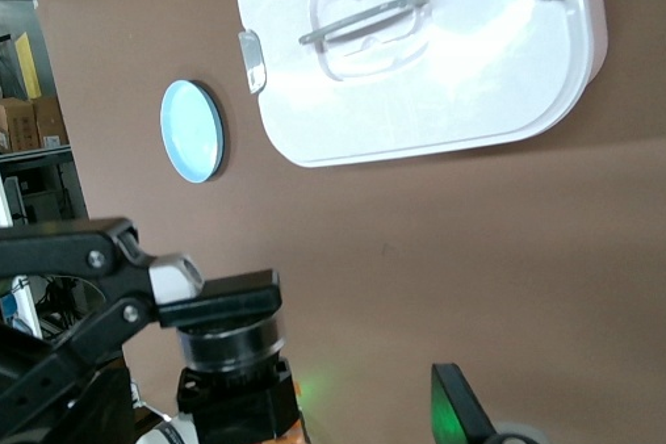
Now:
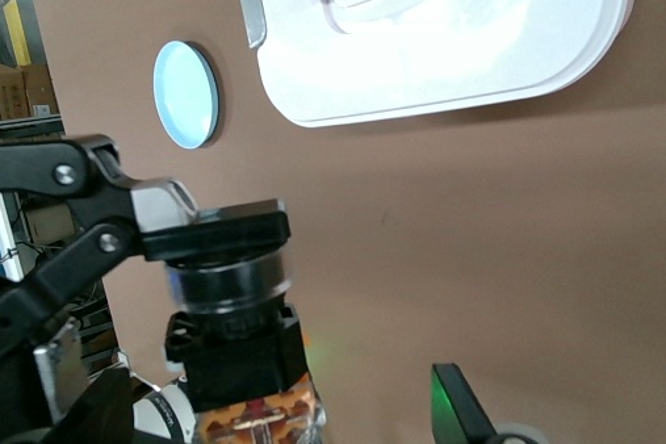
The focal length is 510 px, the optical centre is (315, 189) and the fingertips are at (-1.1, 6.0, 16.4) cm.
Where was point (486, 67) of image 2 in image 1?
[469, 114]
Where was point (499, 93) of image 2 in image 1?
[483, 138]
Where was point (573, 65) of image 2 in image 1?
[548, 112]
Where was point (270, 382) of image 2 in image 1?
[266, 429]
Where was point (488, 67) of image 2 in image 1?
[470, 114]
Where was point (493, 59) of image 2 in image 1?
[475, 107]
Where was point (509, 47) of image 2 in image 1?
[488, 97]
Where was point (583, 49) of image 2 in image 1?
[556, 98]
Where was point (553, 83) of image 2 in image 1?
[531, 129]
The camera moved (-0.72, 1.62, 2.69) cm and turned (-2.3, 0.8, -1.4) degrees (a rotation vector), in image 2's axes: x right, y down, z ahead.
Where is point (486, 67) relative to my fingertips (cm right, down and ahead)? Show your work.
Same point in image 1: (469, 114)
Lens distortion: small
Corrected for the turn = (469, 114) rotated by (2.3, -0.8, 1.4) degrees = (464, 97)
Shift in y = 97 - 67 = 30 px
Pixels from centre = 97 - 189 = -92 px
Depth = (focal length × move down - pixels from centre × move ahead) / shift = (510 × 1.62 - (-92) × 2.69) / 30 = (826.2 - (-247.48)) / 30 = 1073.68 / 30 = 35.8 cm
Right of the camera = (x - centre x) × depth / focal length = (486 - 315) × 35.8 / 510 = 12.0 cm
Down from the camera = (y - centre y) × depth / focal length = (67 - 189) × 35.8 / 510 = -8.6 cm
From the fingertips = (right, down, depth) - fingertips = (12.0, -8.6, 35.8) - (-1.1, 6.0, 16.4) = (13.1, -14.6, 19.4) cm
Between the fingers? no
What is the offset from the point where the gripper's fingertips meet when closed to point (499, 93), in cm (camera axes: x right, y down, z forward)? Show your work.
Same point in image 1: (483, 138)
Lens distortion: small
Corrected for the turn = (483, 138) rotated by (2.3, -0.8, 1.4) degrees = (477, 122)
Shift in y = 122 - 93 = 29 px
Pixels from centre = 122 - 189 = -67 px
Depth = (focal length × move down - pixels from centre × move ahead) / shift = (510 × 1.62 - (-67) × 2.69) / 29 = (826.2 - (-180.23)) / 29 = 1006.43 / 29 = 34.7 cm
Right of the camera = (x - centre x) × depth / focal length = (499 - 315) × 34.7 / 510 = 12.5 cm
Down from the camera = (y - centre y) × depth / focal length = (93 - 189) × 34.7 / 510 = -6.5 cm
From the fingertips = (right, down, depth) - fingertips = (12.5, -6.5, 34.7) - (-1.1, 6.0, 16.4) = (13.6, -12.5, 18.3) cm
Between the fingers? no
